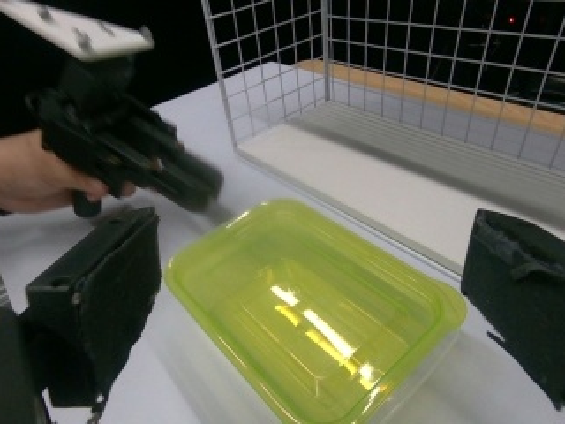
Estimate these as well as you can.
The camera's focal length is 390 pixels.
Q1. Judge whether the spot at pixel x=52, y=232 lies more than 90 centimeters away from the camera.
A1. Nope.

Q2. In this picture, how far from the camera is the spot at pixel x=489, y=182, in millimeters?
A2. It's 333 millimeters away.

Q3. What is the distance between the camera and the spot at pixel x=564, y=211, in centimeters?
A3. 29.7 centimeters from the camera.

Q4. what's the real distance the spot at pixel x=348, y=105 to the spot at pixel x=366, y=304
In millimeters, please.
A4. Straight line: 305 millimeters.

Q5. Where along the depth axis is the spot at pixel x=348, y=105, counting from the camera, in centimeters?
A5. It's about 49.2 centimeters away.

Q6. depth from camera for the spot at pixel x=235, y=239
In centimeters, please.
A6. It's roughly 27.2 centimeters from the lens.

